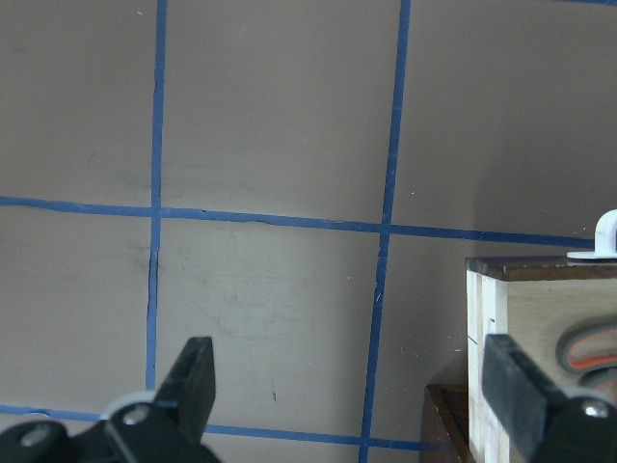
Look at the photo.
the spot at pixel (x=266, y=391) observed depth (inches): 19.2
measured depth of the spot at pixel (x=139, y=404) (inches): 4.0
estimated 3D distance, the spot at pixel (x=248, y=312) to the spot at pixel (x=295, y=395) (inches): 4.1
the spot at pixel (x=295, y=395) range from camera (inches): 19.2
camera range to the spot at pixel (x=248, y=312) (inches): 18.8
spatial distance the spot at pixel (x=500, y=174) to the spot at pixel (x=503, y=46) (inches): 4.8
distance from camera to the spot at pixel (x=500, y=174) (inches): 17.8
